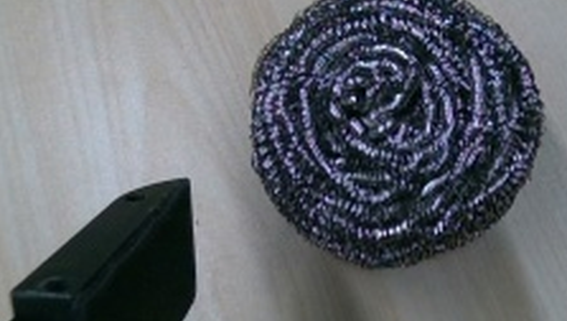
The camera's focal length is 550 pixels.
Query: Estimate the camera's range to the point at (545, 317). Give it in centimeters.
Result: 12.2cm
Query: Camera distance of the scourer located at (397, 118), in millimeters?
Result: 100mm
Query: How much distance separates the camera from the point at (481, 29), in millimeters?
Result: 104mm
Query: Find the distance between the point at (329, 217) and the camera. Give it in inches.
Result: 4.0in
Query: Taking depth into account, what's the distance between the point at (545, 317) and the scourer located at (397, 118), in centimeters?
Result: 6.3cm
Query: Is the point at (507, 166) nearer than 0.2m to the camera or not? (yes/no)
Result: yes
